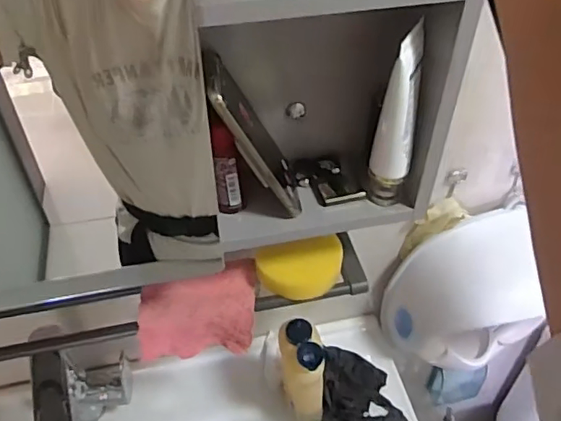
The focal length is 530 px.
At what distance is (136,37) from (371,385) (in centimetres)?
59.6

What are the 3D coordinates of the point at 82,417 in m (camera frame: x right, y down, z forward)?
(-0.282, 0.296, 0.764)

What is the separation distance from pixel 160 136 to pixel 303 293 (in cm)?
28.9

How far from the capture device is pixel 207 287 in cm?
61.9

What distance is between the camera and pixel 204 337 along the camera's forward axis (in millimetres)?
611

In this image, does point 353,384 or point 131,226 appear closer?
point 353,384

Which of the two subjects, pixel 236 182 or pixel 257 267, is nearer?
pixel 236 182

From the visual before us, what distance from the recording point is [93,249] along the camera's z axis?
7.708ft

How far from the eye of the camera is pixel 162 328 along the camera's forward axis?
589mm

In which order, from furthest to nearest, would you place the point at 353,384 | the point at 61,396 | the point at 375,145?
the point at 353,384 > the point at 61,396 > the point at 375,145

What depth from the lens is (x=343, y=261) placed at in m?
0.63

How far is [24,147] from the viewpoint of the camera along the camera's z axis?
7.582ft

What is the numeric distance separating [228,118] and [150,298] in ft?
0.85

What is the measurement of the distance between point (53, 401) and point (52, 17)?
17.88 inches

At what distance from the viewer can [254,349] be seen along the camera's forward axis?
33.78 inches

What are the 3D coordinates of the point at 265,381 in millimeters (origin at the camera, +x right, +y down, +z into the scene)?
(-23, 266, 832)

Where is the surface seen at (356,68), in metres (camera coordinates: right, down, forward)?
(0.075, -0.141, 0.529)

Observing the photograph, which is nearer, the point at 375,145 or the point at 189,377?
the point at 375,145

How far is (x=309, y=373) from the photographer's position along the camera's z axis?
2.149ft

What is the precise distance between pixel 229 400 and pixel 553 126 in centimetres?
78.5

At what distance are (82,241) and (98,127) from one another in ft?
5.86

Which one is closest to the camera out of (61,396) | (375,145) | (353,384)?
(375,145)

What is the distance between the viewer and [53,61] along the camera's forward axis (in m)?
0.70
